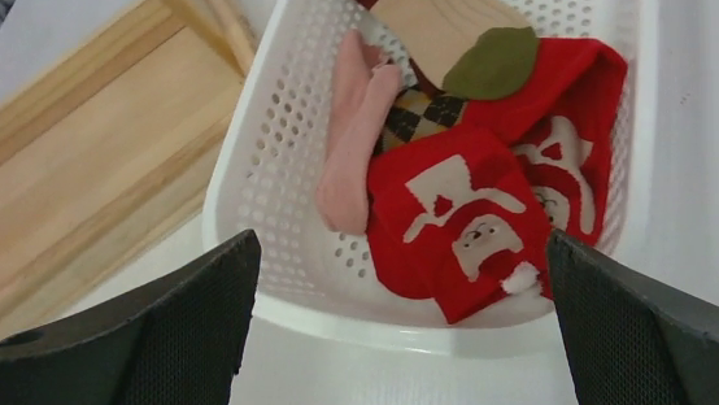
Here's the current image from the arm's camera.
Which way does the pink sock at pixel column 347, row 148 slide in the picture if it's pulled away from the red sock at pixel column 462, row 213, right or left?

Left

If the image is rotated 180 degrees, which side of the red sock at pixel column 462, row 213 does the pink sock at pixel column 347, row 148 end up on: left or right?

Right

Scrolling through this picture from its lower end, which of the red sock at pixel column 462, row 213 or the pink sock at pixel column 347, row 148 do you come across first?

The red sock

Drag the basket at pixel column 243, row 187 horizontally toward the nearest side edge of the frame. Which of its sides is at the back, right or left?

Right

